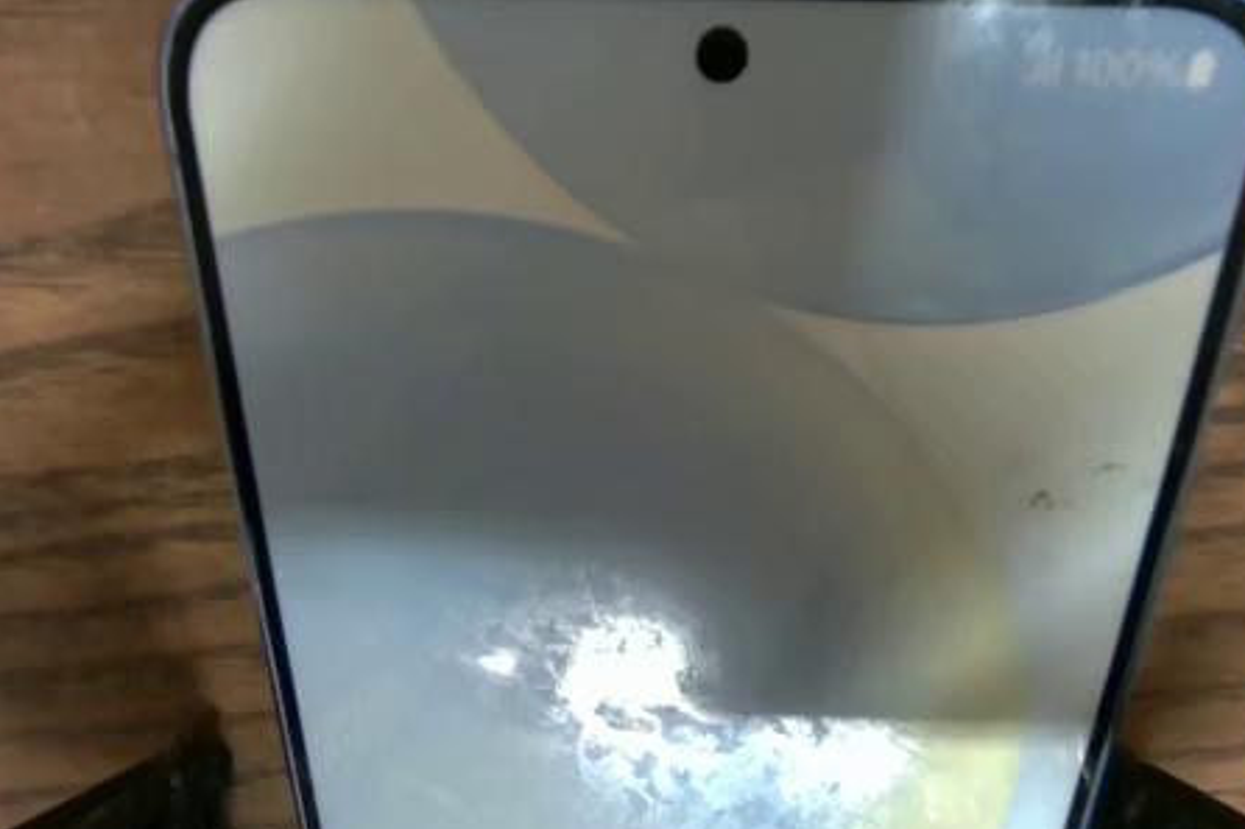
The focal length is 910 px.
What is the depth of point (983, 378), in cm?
6.9
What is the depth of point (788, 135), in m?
0.062
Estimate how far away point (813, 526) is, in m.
0.075
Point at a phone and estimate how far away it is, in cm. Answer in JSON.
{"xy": [721, 272], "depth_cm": 6.6}
